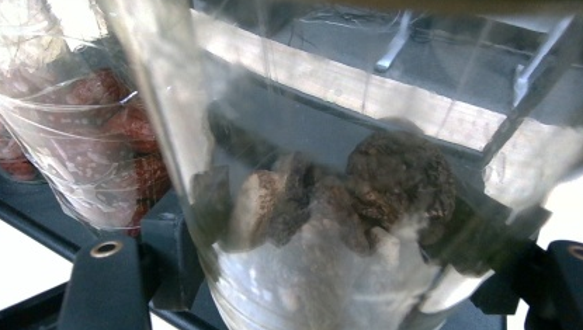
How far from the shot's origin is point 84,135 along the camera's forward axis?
0.349 feet

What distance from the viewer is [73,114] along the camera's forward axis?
0.100 metres

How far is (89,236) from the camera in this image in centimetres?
17.1

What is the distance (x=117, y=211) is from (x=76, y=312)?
0.323 ft

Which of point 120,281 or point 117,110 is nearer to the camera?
point 120,281

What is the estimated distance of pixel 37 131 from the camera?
0.334 ft

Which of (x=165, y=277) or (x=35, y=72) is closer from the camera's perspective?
(x=165, y=277)

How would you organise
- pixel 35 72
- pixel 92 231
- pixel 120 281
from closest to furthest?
1. pixel 120 281
2. pixel 35 72
3. pixel 92 231

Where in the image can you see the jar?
(326, 207)

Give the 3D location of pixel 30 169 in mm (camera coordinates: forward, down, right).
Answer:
(186, 3, -159)

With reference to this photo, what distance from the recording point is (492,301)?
73 millimetres

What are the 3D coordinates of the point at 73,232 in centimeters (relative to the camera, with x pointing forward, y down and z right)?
(17.2, 3.8, -12.3)

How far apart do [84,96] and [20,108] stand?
0.061 feet

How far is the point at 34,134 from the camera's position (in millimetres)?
103

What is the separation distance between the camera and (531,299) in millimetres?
67

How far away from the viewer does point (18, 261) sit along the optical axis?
170 millimetres

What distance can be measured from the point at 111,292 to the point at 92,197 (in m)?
0.092

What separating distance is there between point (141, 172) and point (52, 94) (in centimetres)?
4.5
